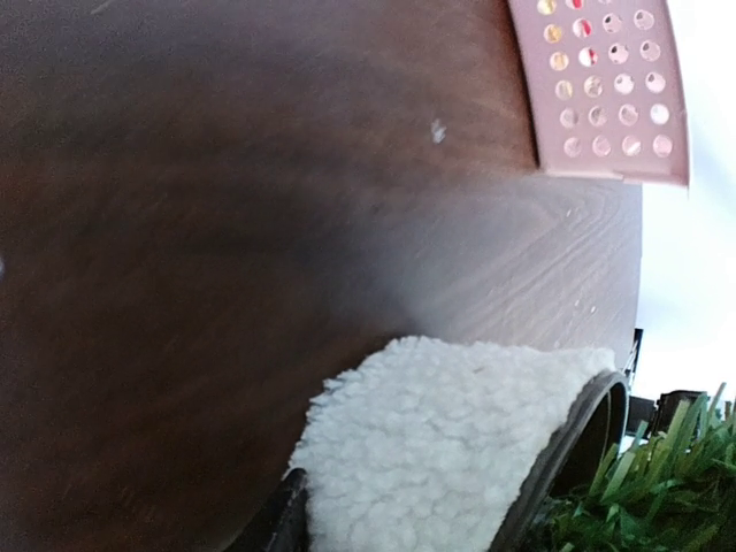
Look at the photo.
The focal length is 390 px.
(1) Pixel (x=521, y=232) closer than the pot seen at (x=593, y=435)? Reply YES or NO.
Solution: NO
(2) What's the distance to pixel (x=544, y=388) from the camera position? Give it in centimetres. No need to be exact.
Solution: The depth is 7 centimetres.
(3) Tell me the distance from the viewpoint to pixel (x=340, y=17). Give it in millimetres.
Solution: Depth: 93 millimetres.
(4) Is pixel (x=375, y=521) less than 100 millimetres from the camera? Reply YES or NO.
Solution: YES
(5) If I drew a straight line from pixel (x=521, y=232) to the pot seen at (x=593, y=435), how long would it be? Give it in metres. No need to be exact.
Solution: Somewhere around 0.10 metres.
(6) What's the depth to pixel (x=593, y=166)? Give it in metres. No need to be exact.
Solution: Looks like 0.17 metres.
